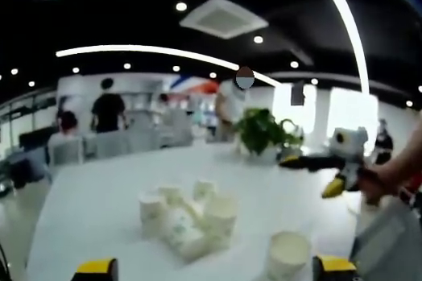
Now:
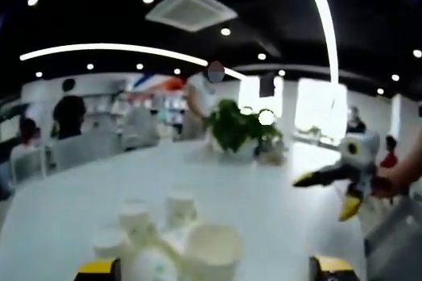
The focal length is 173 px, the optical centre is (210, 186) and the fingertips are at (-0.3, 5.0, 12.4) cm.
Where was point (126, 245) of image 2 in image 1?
[161, 204]
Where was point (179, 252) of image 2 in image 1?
[197, 212]
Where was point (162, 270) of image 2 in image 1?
[184, 219]
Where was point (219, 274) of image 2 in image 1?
[221, 225]
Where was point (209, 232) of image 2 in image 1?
[220, 200]
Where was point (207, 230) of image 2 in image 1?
[219, 199]
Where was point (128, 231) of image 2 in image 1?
[164, 196]
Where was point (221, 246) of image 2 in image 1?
[225, 208]
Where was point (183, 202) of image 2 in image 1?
[206, 184]
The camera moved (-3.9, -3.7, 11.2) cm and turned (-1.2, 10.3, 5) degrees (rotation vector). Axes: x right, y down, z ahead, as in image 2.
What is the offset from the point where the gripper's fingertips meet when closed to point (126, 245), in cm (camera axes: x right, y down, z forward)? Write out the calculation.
Match in image 1: (161, 204)
Lens distortion: too large to triangulate
Depth by eye ≈ 19.2 cm
Right of the camera ≈ -10.6 cm
Down from the camera ≈ 7.5 cm
From the fingertips = (right, down, depth) − fingertips = (-10.6, 7.5, 19.2) − (-0.3, 5.0, 12.4) = (-10.3, 2.5, 6.8) cm
Would closing now pinch that exact spot? no
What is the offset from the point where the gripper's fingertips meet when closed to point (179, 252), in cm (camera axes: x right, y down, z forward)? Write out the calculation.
Match in image 1: (197, 212)
Lens distortion: too large to triangulate
Depth by eye ≈ 20.5 cm
Right of the camera ≈ -3.9 cm
Down from the camera ≈ 8.4 cm
From the fingertips = (right, down, depth) − fingertips = (-3.9, 8.4, 20.5) − (-0.3, 5.0, 12.4) = (-3.6, 3.4, 8.1) cm
Would closing now pinch that exact spot? no
